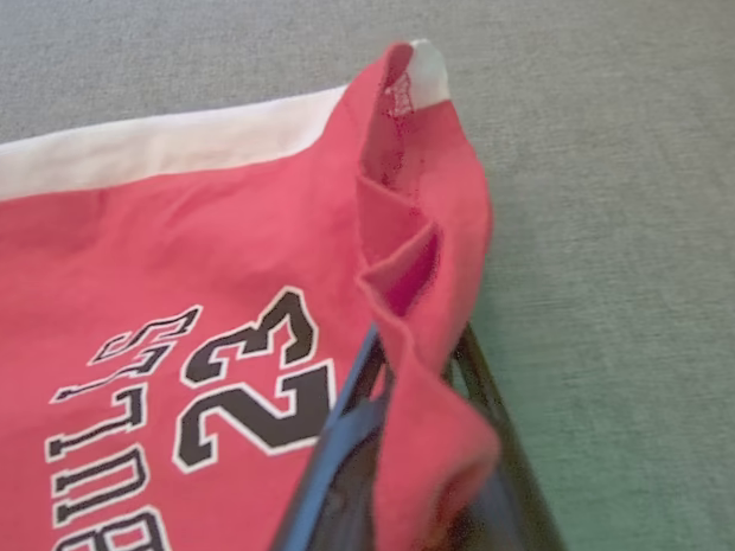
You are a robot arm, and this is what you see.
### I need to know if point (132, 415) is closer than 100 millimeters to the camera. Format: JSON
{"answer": false}

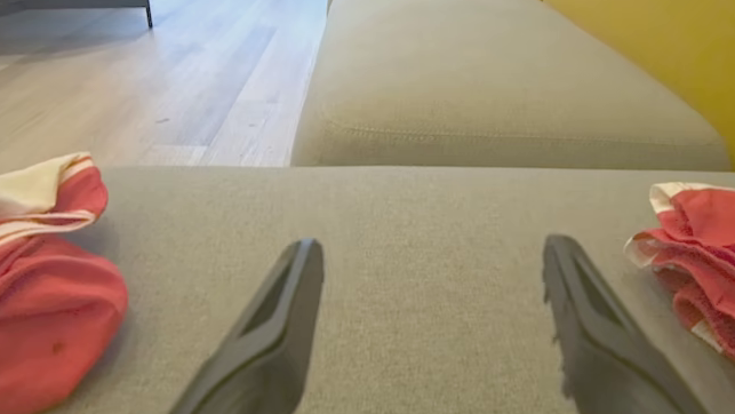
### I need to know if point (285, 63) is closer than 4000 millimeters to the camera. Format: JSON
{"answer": true}

